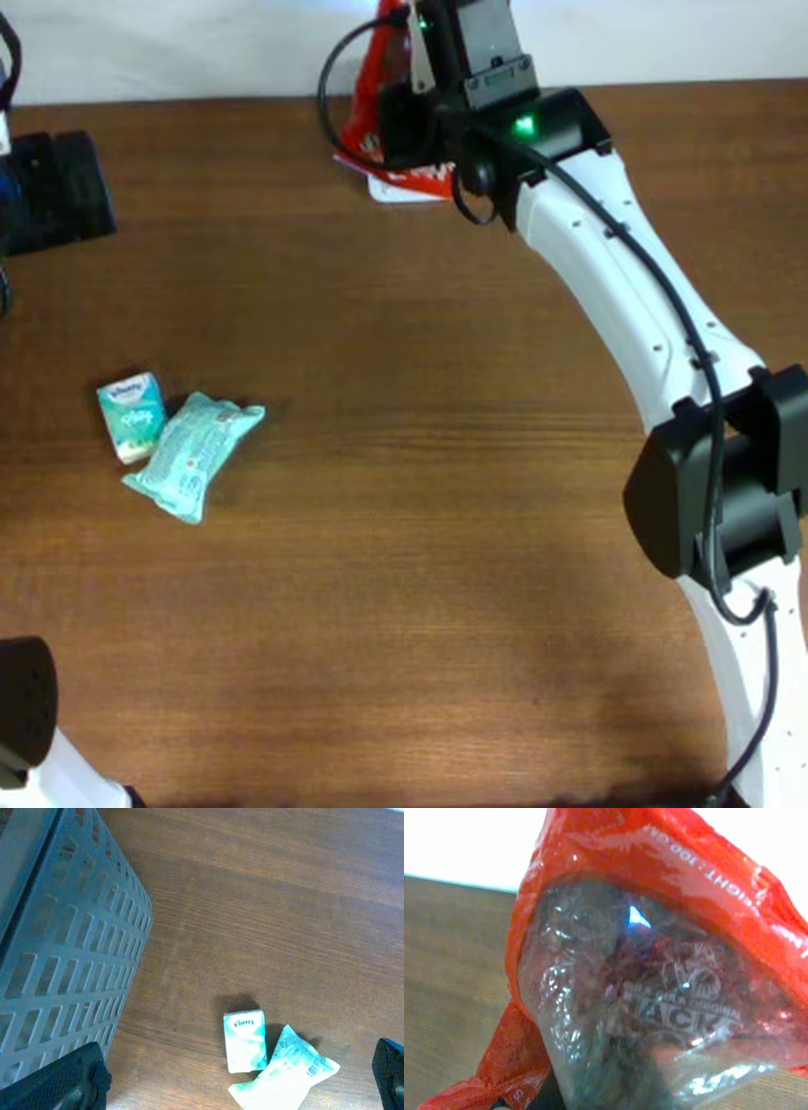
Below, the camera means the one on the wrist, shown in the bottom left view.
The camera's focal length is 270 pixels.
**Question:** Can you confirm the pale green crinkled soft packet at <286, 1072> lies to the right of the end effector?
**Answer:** Yes.

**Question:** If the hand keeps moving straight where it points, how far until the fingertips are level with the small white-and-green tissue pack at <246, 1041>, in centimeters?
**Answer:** 19.7

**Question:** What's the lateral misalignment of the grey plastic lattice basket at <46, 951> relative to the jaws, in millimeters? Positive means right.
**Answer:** -127

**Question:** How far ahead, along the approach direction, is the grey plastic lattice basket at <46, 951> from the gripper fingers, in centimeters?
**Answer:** 9.1

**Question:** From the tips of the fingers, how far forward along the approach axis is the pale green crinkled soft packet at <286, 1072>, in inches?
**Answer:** 7.1

